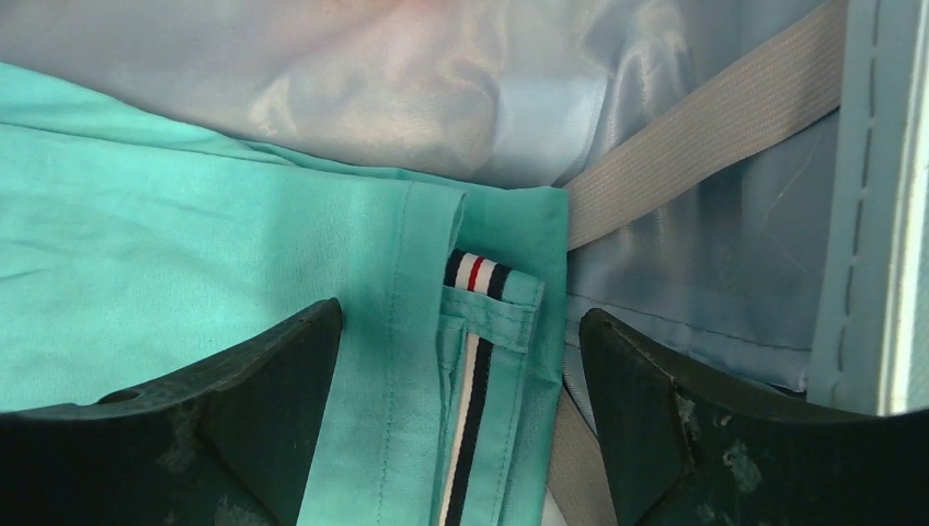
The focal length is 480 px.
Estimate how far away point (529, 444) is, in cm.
15.0
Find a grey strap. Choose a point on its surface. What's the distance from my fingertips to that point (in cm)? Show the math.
Where the fingertips would meet: at (457, 318), depth ≈ 14.9 cm
Grey strap: at (772, 93), depth ≈ 10.5 cm
Forward = object depth − fingertip depth = 10.5 − 14.9 = -4.4 cm
Right of the fingertips ≈ 7.1 cm
Down from the fingertips ≈ -5.5 cm
Distance = √(forward² + right² + down²) = √((-4.4)² + 7.1² + (-5.5)²) = 10.0 cm
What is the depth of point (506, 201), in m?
0.148
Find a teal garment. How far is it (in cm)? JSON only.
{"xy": [182, 232], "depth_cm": 15.3}
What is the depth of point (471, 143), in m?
0.169
